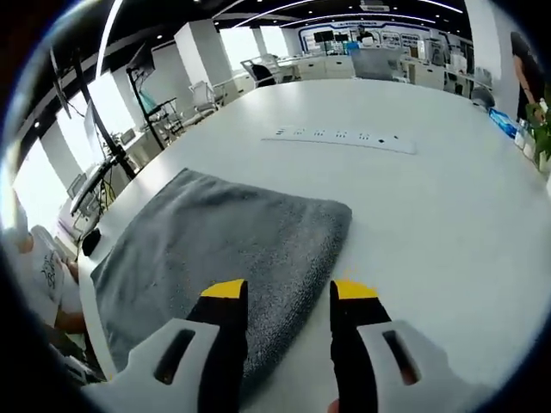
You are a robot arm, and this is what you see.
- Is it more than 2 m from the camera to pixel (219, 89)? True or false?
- true
